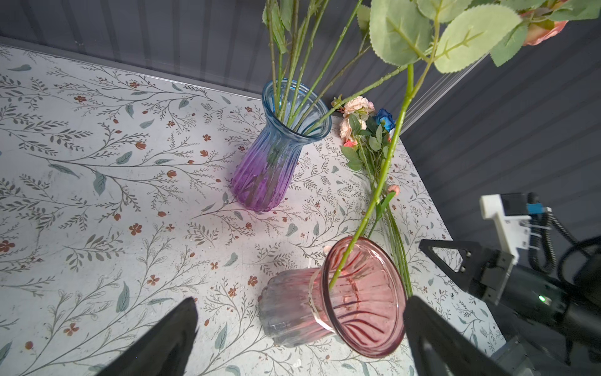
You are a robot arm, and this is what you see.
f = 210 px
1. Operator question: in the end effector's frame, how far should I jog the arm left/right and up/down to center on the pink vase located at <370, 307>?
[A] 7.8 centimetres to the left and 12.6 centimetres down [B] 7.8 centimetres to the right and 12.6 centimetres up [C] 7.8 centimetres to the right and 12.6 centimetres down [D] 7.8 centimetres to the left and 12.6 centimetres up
[C]
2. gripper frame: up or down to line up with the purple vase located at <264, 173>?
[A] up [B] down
[B]
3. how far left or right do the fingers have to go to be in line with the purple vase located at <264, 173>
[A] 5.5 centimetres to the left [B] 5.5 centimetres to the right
[A]
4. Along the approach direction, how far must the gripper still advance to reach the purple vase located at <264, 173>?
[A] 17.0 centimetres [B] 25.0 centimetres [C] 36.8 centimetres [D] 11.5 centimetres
[B]
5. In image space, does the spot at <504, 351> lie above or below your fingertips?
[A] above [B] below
[B]
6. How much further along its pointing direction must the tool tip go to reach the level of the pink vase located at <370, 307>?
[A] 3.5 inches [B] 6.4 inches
[A]
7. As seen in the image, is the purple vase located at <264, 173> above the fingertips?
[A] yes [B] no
[A]
